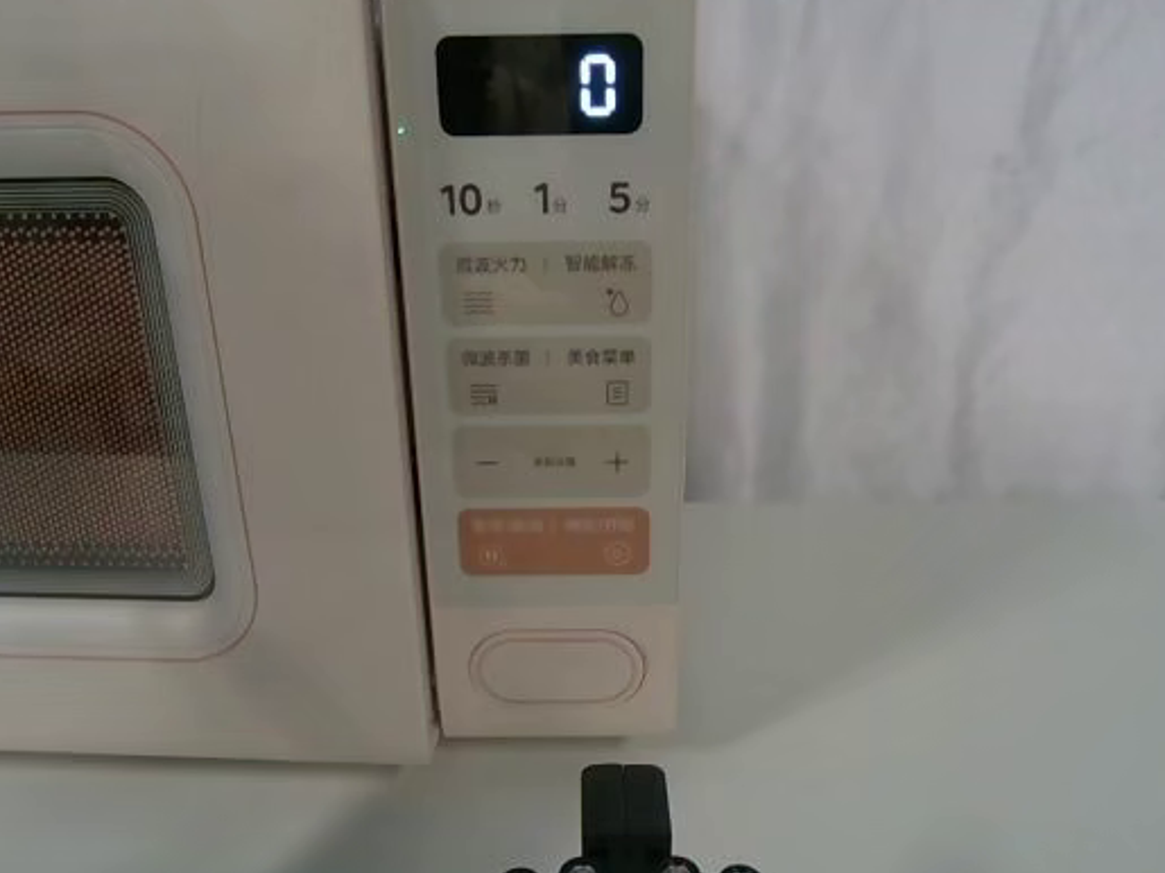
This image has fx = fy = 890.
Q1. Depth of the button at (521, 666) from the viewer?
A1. about 29.0 cm

